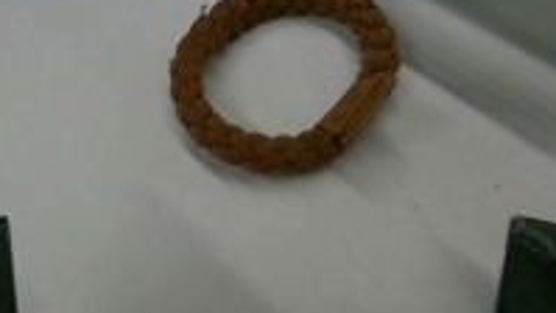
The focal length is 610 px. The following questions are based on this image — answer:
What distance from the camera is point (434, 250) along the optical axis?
11.6 cm

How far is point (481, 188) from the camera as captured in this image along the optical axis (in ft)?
0.399

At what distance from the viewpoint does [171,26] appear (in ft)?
0.521

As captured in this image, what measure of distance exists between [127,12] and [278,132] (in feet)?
0.200

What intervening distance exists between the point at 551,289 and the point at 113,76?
11.1 cm

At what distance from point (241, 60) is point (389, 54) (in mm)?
35

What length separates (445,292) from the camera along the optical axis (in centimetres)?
11.1

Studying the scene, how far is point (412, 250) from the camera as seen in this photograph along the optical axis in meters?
0.116

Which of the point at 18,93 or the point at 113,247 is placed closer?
the point at 113,247

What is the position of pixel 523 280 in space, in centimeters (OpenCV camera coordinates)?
(3.3, 1.7, 8.6)

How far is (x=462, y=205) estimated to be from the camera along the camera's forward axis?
12.0 centimetres

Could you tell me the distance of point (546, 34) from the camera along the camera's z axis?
13.5cm

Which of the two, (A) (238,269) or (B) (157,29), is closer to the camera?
(A) (238,269)

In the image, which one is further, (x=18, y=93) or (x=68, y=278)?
(x=18, y=93)

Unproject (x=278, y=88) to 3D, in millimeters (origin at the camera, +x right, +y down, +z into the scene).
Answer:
(0, -15, 142)

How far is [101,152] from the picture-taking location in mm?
139

